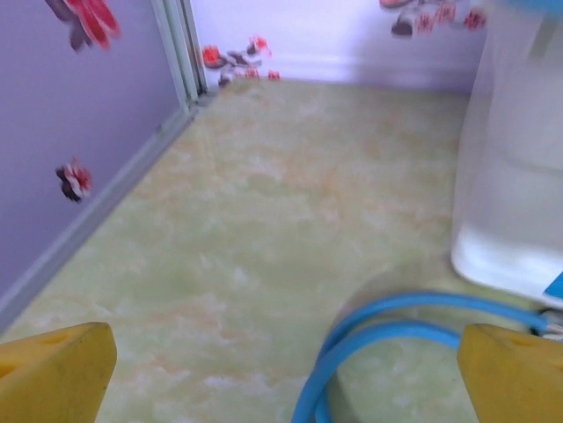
Camera distance of the spot at pixel x=30, y=245?
(a) 0.504 metres (b) 0.307 metres

b

Who's farther from the camera here, the spot at pixel x=247, y=18 or the spot at pixel x=179, y=191?
(a) the spot at pixel x=179, y=191 (b) the spot at pixel x=247, y=18

b

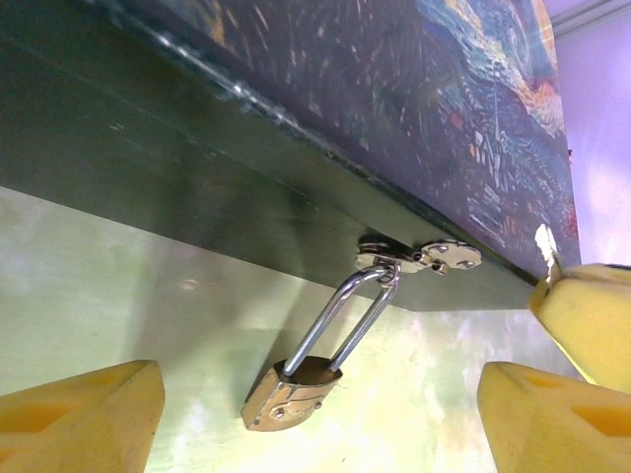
Camera distance of the spot at pixel x=597, y=54?
(a) 0.146 metres (b) 0.310 metres (c) 0.655 metres

c

Who's farther from the camera here, the spot at pixel x=606, y=192 or the spot at pixel x=88, y=402?
(a) the spot at pixel x=88, y=402 (b) the spot at pixel x=606, y=192

b

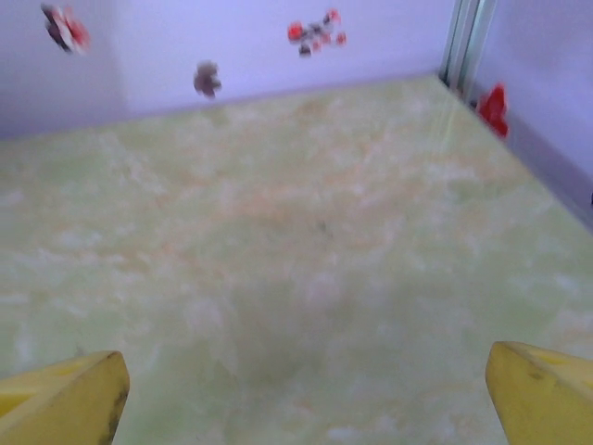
Camera distance of the spot at pixel x=101, y=328?
(a) 0.957 metres (b) 0.234 metres (c) 0.473 metres

b

Who's farther from the camera here, the spot at pixel x=191, y=407 or the spot at pixel x=231, y=140?
(a) the spot at pixel x=231, y=140 (b) the spot at pixel x=191, y=407

a

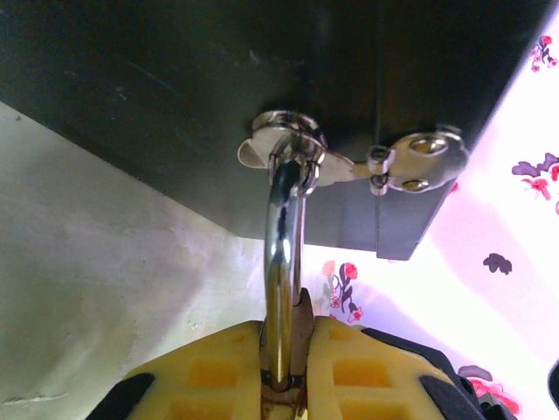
Camera distance of the spot at pixel x=196, y=293?
(a) 0.071 metres (b) 0.144 metres (c) 0.035 metres

b

Who's farther from the camera here, the spot at pixel x=229, y=206 or the spot at pixel x=285, y=240?
(a) the spot at pixel x=285, y=240 (b) the spot at pixel x=229, y=206

b

